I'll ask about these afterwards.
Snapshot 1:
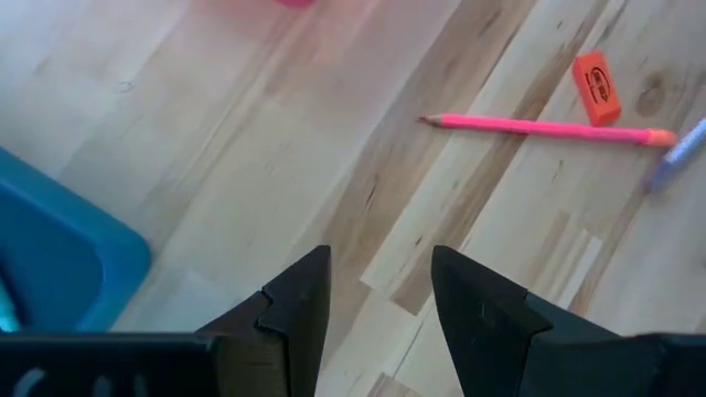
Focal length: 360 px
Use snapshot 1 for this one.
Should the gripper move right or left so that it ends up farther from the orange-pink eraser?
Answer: left
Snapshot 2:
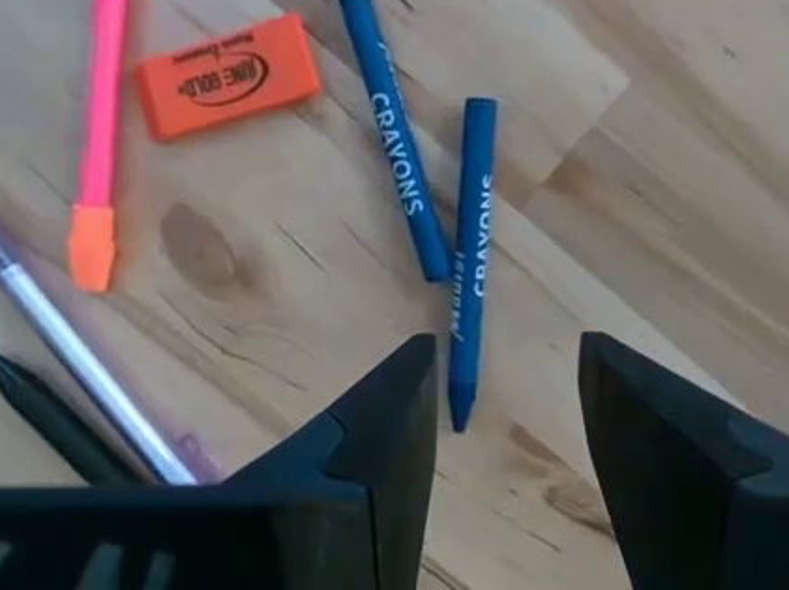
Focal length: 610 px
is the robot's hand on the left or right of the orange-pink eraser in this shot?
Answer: right
